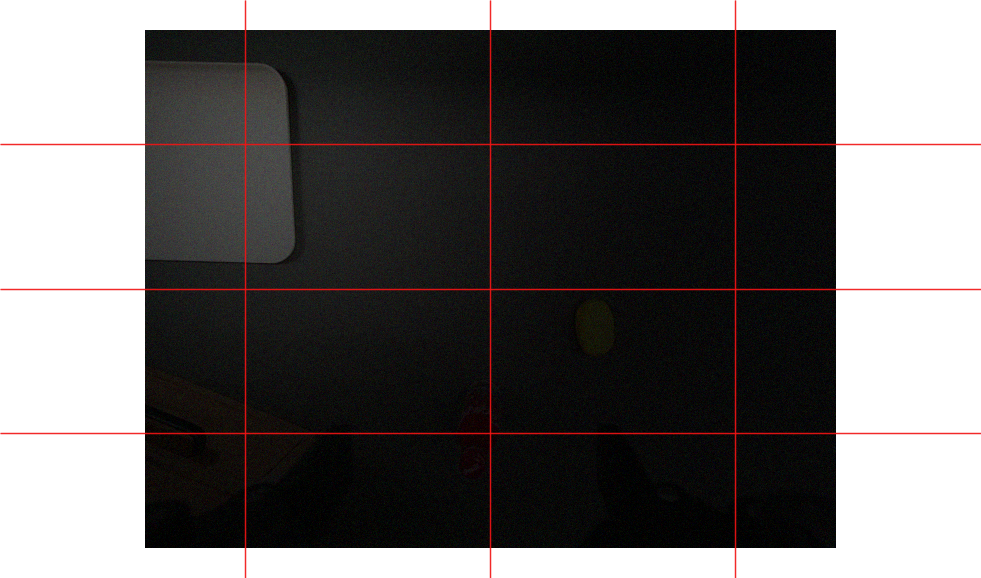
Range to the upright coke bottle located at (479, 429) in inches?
20 inches
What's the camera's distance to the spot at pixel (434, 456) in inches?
25 inches
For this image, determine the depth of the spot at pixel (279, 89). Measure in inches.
22 inches
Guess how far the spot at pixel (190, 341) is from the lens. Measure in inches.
25 inches
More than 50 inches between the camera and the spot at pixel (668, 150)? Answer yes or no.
no
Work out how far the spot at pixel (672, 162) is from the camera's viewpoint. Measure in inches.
22 inches
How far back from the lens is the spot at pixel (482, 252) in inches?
23 inches
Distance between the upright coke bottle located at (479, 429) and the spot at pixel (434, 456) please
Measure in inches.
7 inches
